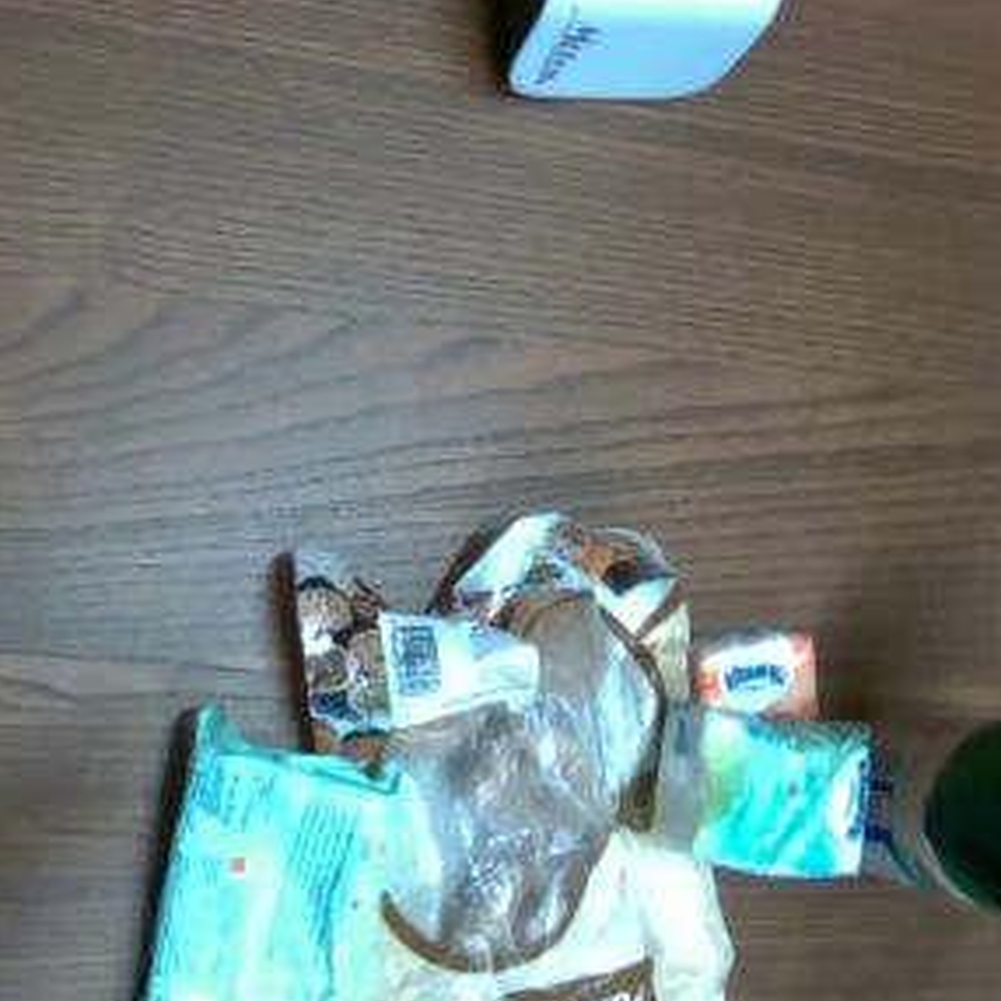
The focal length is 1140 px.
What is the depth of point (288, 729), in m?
0.39
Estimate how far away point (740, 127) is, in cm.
44.5
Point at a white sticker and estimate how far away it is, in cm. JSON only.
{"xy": [463, 663], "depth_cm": 36.5}
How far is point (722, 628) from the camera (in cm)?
43.9
